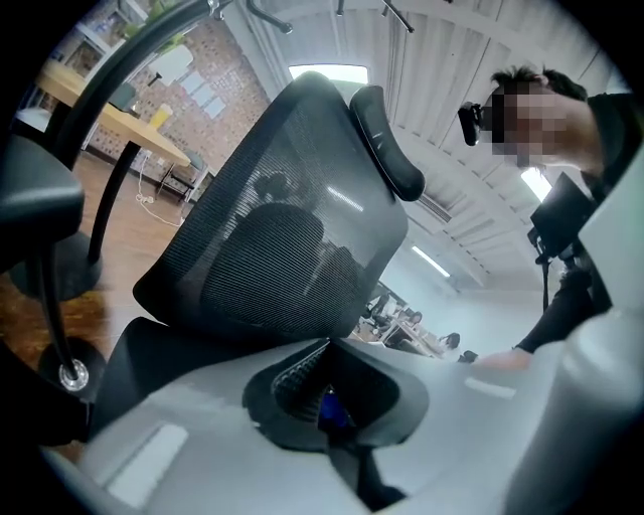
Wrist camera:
Input: Figure out the depth difference between the spot at (445, 264) and the closer spot at (284, 287)
[inches]
Output: Close to 116.5 inches.
Input: Figure out the depth difference between the spot at (240, 296) and the closer spot at (219, 189)
[inches]
Output: Close to 2.4 inches.
Input: What is the distance between the spot at (188, 293) and the spot at (240, 296), measured point to point? [inches]
Output: roughly 3.0 inches
Input: distance from the spot at (284, 287) to the spot at (445, 264)? [inches]
Output: approx 167.6 inches
Input: What's the camera depth reading for the spot at (225, 274)? [inches]
Output: 7.4 inches or so.
